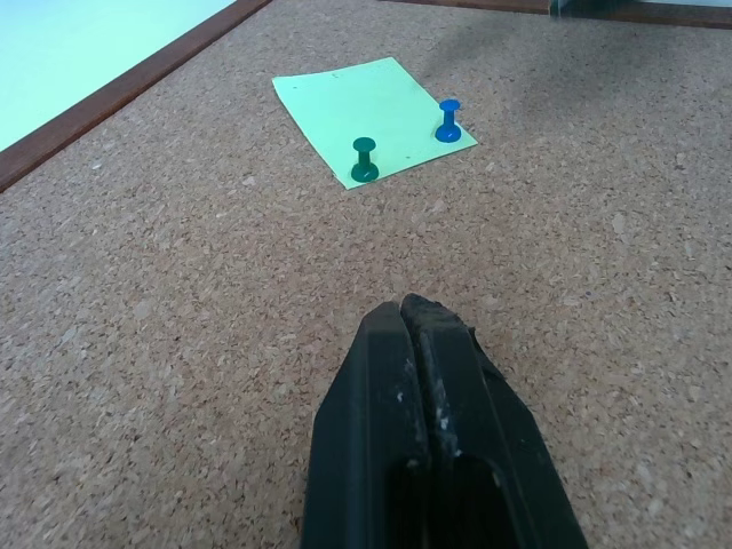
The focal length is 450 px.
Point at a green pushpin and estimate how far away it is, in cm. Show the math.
Pixel: (363, 159)
Edges: (365, 137), (365, 182)
Apparent span = 182 - 137 = 45 px
Physical span ≈ 1.4 cm
Distance = focal length × physical span / apparent span = 450 × 1.4 / 45 = 14.0 cm
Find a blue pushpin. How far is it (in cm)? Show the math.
Pixel: (447, 119)
Edges: (447, 100), (447, 142)
Apparent span = 142 - 100 = 42 px
Physical span ≈ 1.4 cm
Distance = focal length × physical span / apparent span = 450 × 1.4 / 42 = 15.0 cm
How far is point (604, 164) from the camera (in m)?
0.141
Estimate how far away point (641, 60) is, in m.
0.182
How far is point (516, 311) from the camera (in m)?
0.108
